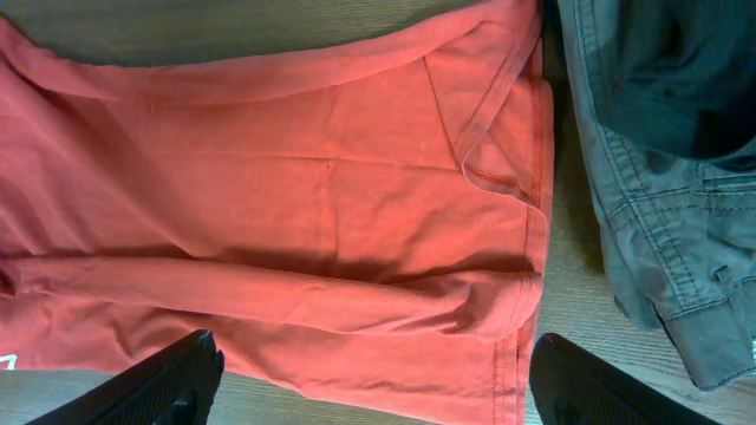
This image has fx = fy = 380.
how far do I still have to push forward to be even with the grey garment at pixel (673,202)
approximately 11.3 centimeters
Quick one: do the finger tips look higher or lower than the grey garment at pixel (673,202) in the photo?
lower
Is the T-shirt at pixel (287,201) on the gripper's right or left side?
left
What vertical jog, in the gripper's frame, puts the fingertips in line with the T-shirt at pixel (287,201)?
5.2 centimeters down
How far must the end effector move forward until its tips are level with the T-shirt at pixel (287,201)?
approximately 21.8 centimeters
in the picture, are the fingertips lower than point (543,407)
no
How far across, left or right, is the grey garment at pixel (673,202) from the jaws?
15.7 centimeters right
